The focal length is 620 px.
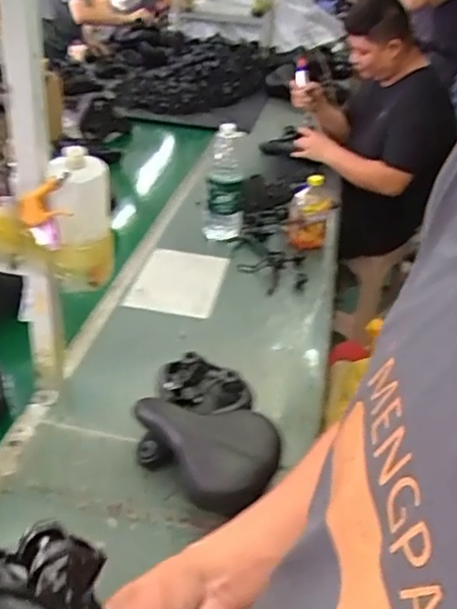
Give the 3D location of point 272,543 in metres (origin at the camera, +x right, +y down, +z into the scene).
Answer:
(0.033, 0.183, 0.491)

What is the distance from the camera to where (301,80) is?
1959 millimetres

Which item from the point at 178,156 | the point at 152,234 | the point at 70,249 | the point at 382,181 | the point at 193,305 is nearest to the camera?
the point at 70,249

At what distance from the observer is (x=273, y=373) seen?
1.283 meters

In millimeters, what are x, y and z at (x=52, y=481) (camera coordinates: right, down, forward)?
(-282, 282, 1008)

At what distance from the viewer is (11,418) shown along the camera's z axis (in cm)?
111.5

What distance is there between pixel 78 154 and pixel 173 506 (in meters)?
0.562

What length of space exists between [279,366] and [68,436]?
17.87 inches

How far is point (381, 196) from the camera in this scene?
6.343ft

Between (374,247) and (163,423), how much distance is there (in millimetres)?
1322

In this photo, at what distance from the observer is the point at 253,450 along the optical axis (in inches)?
38.13

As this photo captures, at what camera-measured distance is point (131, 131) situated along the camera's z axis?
7.305ft

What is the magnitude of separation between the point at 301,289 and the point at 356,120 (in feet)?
2.853

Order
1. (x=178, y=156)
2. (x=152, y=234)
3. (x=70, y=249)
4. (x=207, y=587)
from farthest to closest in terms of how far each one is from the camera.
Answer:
1. (x=178, y=156)
2. (x=152, y=234)
3. (x=70, y=249)
4. (x=207, y=587)

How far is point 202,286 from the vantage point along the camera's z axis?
4.825 feet

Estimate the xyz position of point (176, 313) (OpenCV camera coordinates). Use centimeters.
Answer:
(-11.4, 1.9, 136.7)

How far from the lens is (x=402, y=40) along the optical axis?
179.5cm

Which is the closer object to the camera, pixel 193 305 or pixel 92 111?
pixel 193 305

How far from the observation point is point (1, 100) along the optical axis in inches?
63.33

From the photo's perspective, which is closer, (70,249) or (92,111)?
(70,249)

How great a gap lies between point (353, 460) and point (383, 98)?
1765 millimetres

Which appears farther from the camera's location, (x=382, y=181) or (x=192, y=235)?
(x=382, y=181)

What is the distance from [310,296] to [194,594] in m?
1.101
